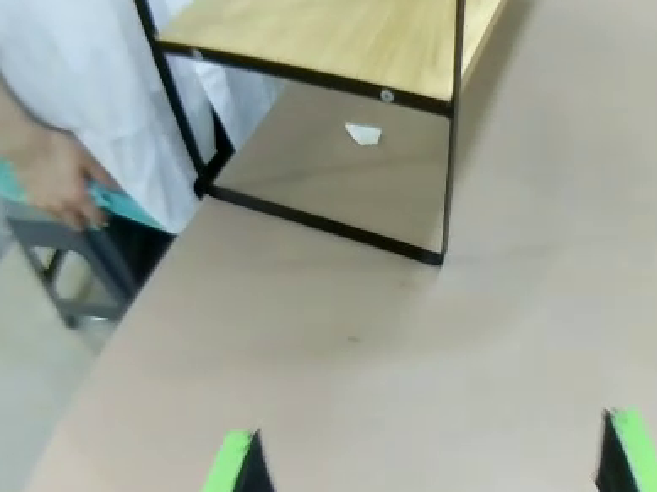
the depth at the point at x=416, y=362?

40.5 cm

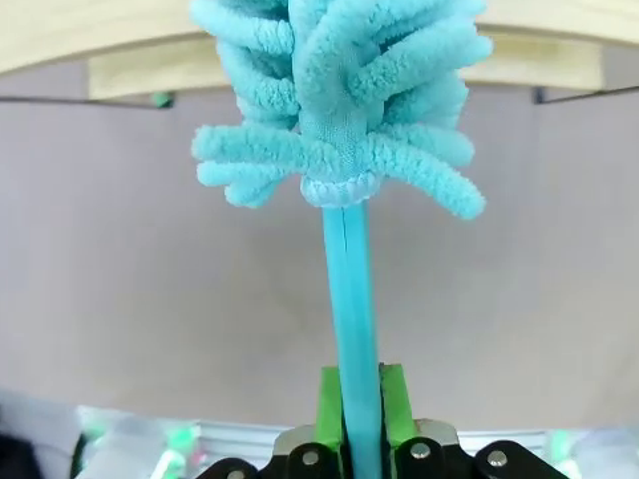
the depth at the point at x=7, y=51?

16.6 cm

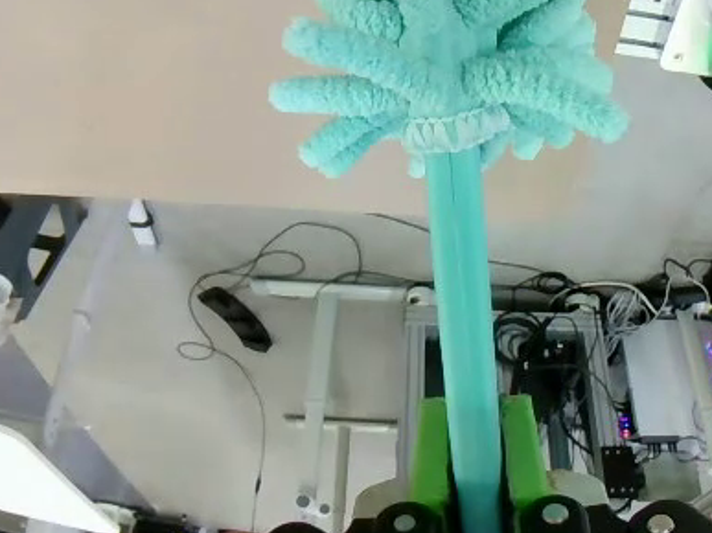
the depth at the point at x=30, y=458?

113.8 cm

